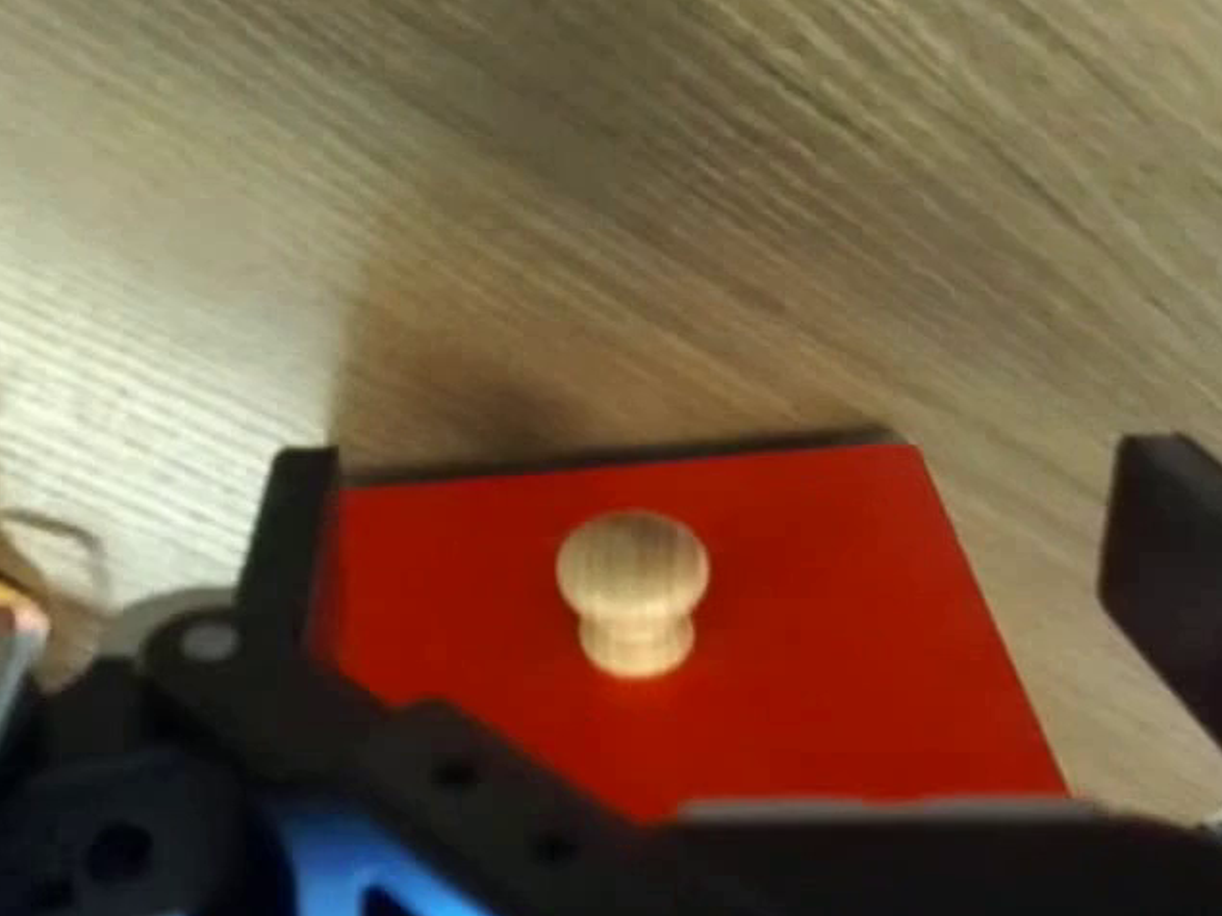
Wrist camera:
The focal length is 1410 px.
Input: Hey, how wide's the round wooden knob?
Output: around 2.1 centimetres
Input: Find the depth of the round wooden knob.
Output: around 22.3 centimetres
